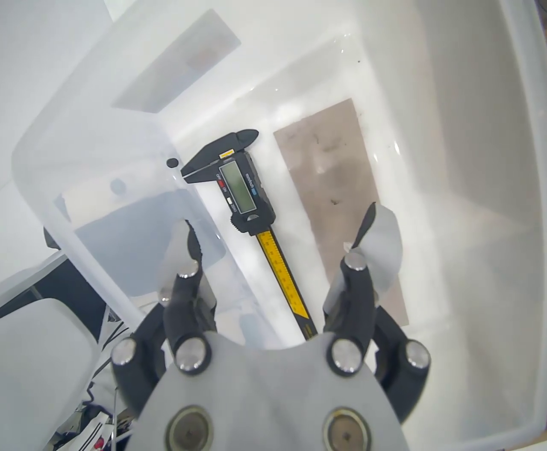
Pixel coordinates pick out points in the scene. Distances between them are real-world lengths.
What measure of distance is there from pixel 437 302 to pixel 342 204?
13.6cm

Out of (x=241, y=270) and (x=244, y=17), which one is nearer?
(x=244, y=17)

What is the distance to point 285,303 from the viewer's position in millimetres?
210

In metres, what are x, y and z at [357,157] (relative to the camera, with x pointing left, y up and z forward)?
(-0.063, 0.044, 0.151)

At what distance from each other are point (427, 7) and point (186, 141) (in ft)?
0.616

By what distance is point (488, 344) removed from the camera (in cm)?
17.3

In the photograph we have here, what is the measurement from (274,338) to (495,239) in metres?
0.229

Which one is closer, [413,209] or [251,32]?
[251,32]

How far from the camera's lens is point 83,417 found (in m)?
1.869

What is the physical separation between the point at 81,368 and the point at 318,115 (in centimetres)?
49.6

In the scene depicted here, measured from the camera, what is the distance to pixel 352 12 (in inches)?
4.73

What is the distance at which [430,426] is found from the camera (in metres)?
0.260

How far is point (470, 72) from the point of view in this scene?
122mm

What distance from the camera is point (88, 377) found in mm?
313

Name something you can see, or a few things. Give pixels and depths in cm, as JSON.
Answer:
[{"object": "caliper", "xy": [241, 188], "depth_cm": 15.5}, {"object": "bin", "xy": [470, 128], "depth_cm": 13.4}]

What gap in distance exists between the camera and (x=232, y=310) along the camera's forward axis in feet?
0.630

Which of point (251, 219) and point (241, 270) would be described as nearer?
point (251, 219)

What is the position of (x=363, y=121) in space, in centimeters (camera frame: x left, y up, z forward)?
(-6.4, 6.8, 14.2)
